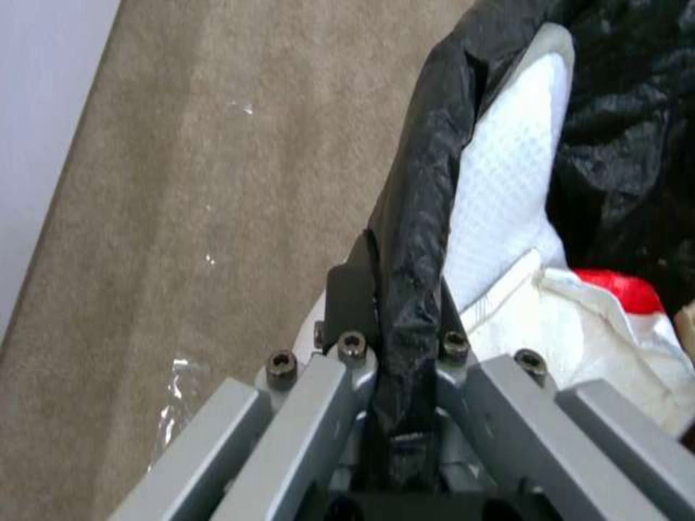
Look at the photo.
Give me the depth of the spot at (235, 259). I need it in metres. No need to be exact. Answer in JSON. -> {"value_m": 0.52}
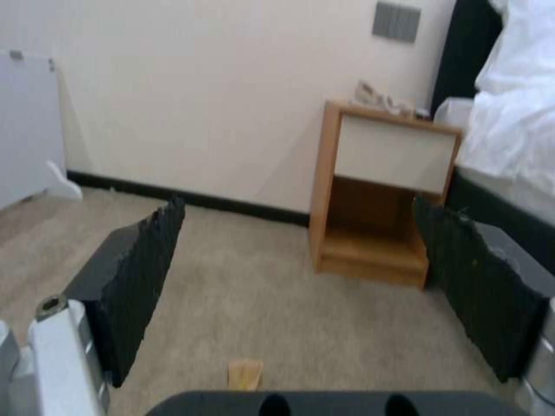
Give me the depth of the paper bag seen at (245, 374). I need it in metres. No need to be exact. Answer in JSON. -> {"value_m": 0.55}
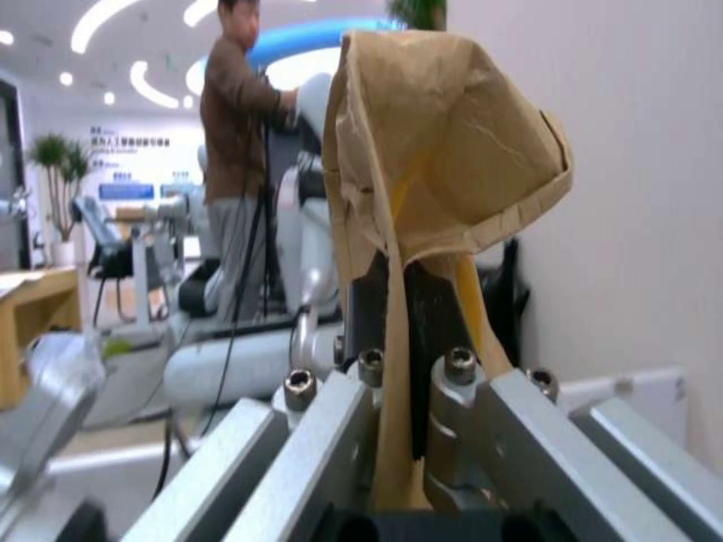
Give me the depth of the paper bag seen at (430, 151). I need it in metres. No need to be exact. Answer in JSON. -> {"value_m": 0.13}
